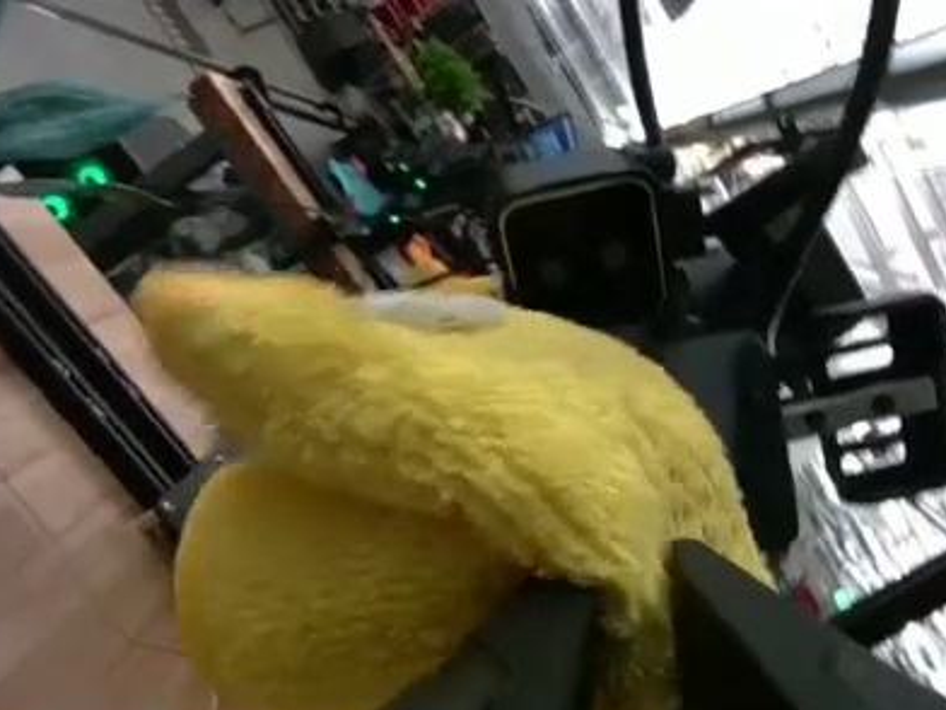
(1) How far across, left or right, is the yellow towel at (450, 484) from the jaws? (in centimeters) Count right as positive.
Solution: -2.4
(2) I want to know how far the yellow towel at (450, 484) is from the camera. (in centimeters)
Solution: 9.1
